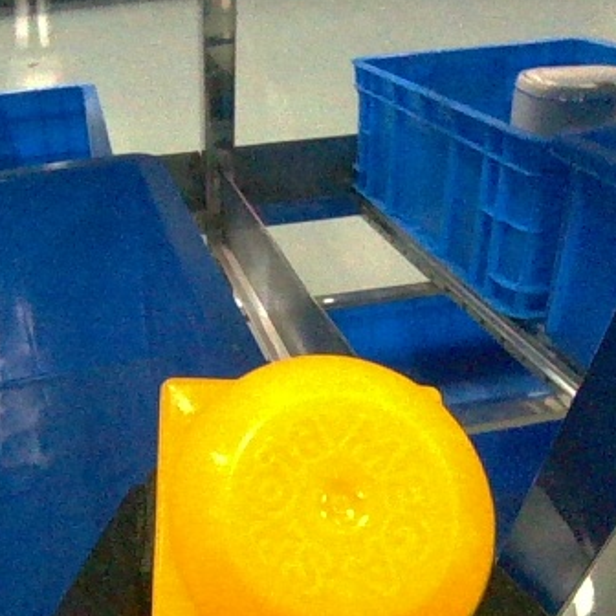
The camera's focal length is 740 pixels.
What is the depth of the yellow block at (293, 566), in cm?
6.8
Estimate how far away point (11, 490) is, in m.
0.489
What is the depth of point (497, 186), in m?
0.638
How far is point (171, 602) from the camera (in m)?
0.072
